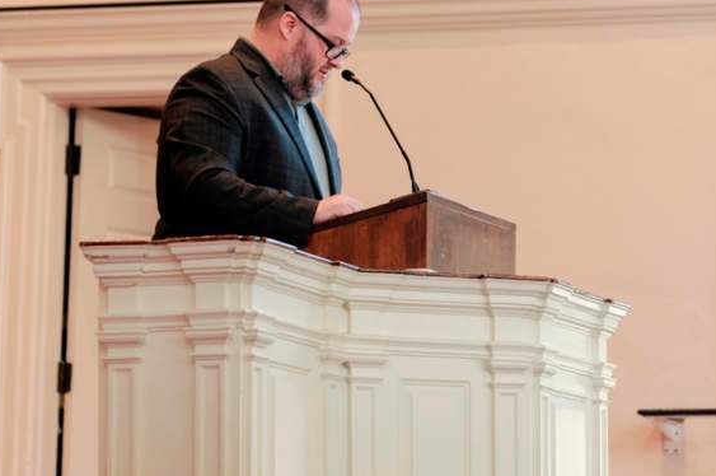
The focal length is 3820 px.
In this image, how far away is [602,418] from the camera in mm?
8851

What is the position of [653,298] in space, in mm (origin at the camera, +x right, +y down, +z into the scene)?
(1043, 213, 13529)

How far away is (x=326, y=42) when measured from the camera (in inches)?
357

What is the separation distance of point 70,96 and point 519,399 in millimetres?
6900

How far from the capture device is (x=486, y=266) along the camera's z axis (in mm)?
8499

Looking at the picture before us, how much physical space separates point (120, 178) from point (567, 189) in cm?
214

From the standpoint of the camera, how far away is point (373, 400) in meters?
7.91

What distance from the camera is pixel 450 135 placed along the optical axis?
13991 mm

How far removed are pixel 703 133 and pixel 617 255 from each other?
0.54m

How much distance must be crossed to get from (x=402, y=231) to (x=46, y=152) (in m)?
6.76

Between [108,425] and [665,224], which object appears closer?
[108,425]

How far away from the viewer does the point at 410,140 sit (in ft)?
46.1

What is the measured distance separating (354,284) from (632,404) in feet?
18.7

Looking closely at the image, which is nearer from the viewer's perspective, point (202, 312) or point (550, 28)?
point (202, 312)

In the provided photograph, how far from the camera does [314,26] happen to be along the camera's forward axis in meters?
9.08

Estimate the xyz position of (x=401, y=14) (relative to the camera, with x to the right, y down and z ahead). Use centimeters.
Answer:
(16, -83, 1416)

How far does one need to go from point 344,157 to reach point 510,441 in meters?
6.24

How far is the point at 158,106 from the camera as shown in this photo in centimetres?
1515

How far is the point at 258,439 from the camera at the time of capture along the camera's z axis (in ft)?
24.0

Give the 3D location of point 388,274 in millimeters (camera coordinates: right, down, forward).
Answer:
(63, 75, 7887)

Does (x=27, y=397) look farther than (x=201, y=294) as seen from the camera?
Yes
